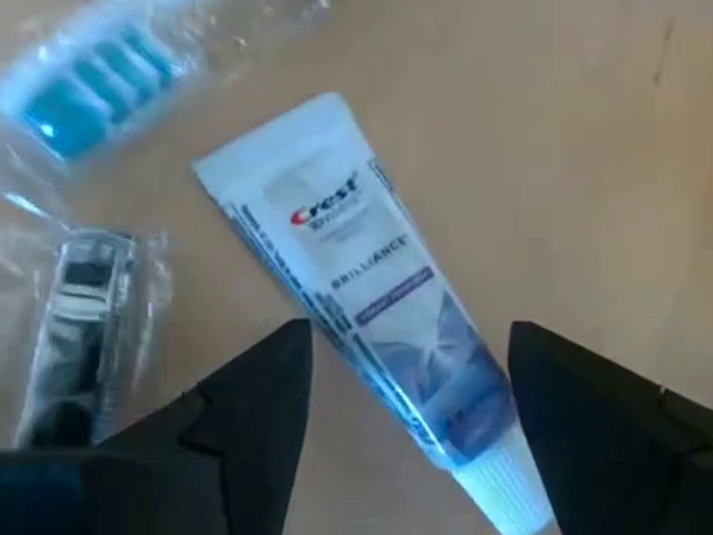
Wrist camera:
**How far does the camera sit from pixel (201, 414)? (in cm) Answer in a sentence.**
The camera depth at pixel (201, 414) is 6.7 centimetres.

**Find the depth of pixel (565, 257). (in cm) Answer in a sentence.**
The depth of pixel (565, 257) is 14.1 centimetres.

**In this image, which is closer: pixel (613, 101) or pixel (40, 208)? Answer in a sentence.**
Checking pixel (613, 101) against pixel (40, 208), the one with less depth is pixel (40, 208).

